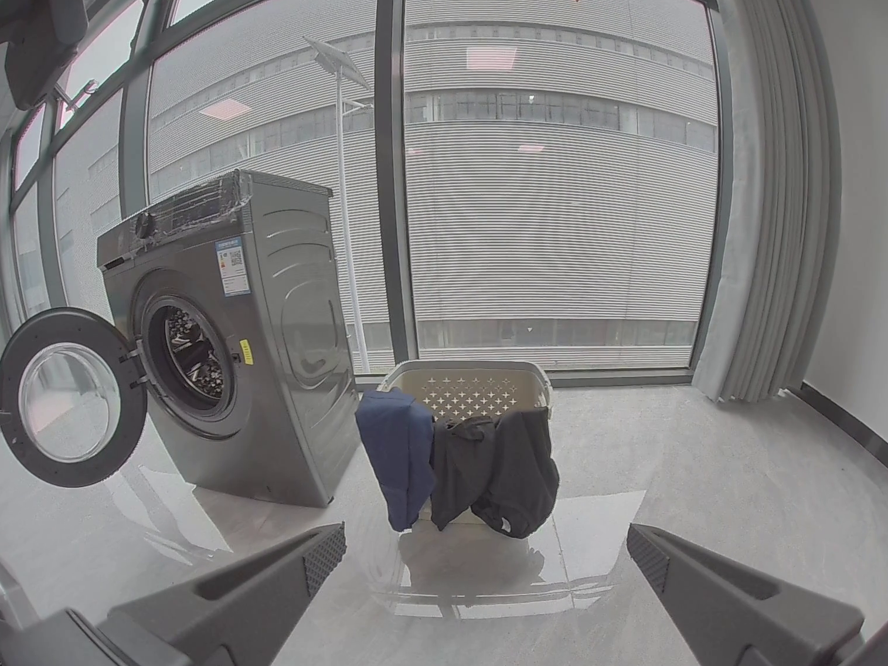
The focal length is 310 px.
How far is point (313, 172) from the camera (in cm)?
102.3
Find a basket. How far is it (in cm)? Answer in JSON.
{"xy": [452, 388], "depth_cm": 83.2}
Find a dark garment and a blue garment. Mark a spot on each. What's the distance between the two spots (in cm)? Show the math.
Dark garment: at (463, 445), depth ≈ 56.1 cm
Blue garment: at (397, 432), depth ≈ 56.2 cm
Difference across the image ≈ 12.8 cm
Depth difference = 56.2 - 56.1 = 0.1 cm
Straight-line distance = sqrt(difference across the image^2 + depth difference^2) = sqrt(12.8^2 + 0.1^2) = 12.8 cm
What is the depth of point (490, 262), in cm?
123.8
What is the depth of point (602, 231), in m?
1.185
